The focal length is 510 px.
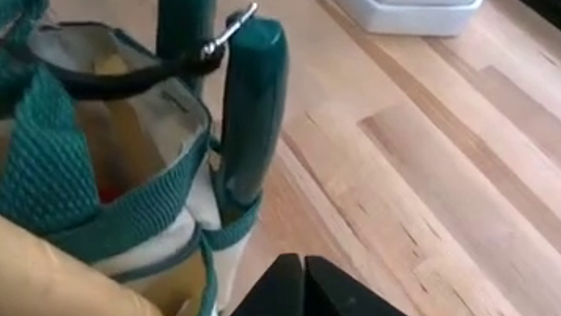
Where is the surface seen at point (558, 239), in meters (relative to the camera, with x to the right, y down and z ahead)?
(0.151, 0.045, 0.279)

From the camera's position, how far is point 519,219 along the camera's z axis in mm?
285

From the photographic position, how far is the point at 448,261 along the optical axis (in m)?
0.268

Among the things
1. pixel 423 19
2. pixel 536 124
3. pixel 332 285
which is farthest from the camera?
pixel 423 19

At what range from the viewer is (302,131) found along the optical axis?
1.035 feet

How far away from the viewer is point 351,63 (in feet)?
1.151

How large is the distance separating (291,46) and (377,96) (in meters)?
0.072

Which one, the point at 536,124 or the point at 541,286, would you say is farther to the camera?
the point at 536,124

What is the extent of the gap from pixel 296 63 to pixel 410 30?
0.283 feet

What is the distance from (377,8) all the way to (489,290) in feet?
0.643

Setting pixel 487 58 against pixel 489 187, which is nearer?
pixel 489 187

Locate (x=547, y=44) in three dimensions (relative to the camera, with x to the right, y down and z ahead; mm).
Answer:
(189, -80, 371)

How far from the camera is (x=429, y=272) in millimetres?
264

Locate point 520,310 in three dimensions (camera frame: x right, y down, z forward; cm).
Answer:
(12.0, 7.6, 25.4)

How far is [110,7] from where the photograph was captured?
0.374 metres

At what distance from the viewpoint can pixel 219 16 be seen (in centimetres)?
37.4

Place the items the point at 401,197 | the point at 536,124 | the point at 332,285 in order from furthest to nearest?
1. the point at 536,124
2. the point at 401,197
3. the point at 332,285

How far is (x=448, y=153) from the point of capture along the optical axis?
1.017 ft

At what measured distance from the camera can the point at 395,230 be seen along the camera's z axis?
0.277 meters

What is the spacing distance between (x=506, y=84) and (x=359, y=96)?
101 millimetres

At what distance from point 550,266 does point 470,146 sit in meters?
0.082

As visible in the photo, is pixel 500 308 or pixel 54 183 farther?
pixel 500 308

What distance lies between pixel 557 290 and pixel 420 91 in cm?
14.4
